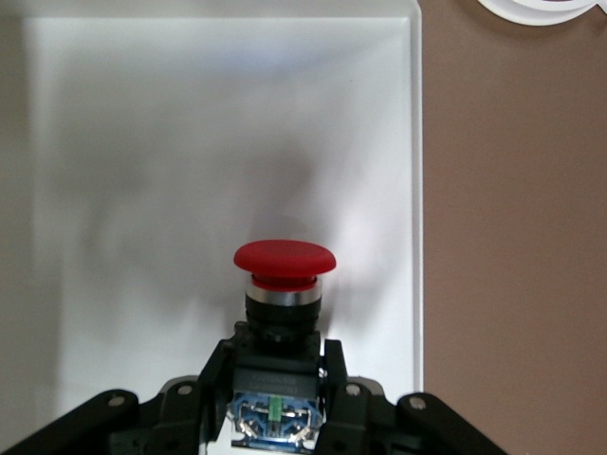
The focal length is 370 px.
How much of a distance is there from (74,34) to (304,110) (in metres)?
0.12

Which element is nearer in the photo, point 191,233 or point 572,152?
point 191,233

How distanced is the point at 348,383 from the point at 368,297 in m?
0.07

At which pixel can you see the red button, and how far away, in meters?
(285, 259), 0.139 meters

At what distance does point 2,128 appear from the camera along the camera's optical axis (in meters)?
0.17

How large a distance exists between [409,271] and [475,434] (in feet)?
0.31

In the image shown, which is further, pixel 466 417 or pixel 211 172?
pixel 466 417

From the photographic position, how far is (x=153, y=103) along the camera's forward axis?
0.583 ft

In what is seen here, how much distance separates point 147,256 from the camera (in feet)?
0.59

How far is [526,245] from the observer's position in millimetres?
334

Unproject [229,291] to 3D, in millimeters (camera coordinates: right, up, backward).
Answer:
(-38, -31, -183)

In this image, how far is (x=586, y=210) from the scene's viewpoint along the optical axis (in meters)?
0.34

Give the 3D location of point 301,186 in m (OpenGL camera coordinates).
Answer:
(-0.002, 0.021, -0.183)

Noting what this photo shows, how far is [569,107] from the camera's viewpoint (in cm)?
33.1

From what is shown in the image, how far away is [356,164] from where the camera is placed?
183 mm

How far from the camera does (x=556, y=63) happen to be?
0.33 m

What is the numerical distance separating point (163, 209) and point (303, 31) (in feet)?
0.36

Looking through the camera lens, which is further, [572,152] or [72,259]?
[572,152]
